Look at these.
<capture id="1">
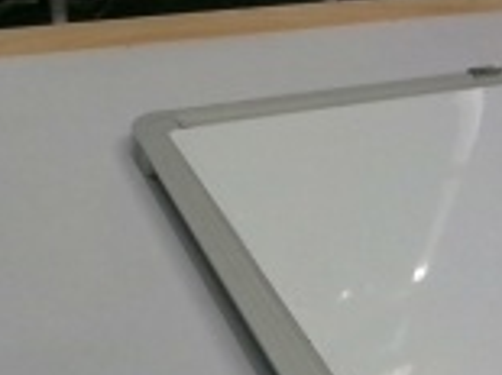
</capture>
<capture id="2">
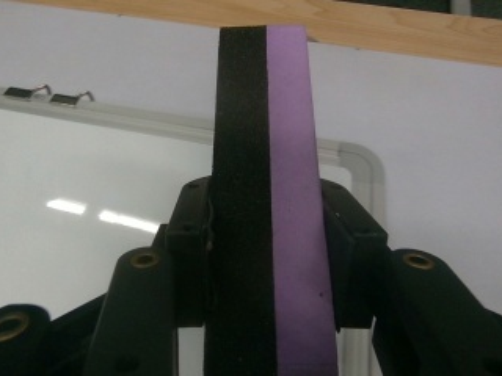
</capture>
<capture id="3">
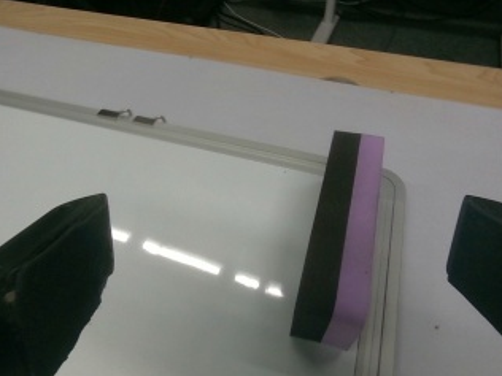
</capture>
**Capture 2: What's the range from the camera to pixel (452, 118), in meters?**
~0.237 m

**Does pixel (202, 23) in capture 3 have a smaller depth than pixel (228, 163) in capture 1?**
nope

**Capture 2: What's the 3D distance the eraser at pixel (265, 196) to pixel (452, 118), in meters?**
~0.201 m

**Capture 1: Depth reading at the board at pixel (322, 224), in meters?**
~0.295 m

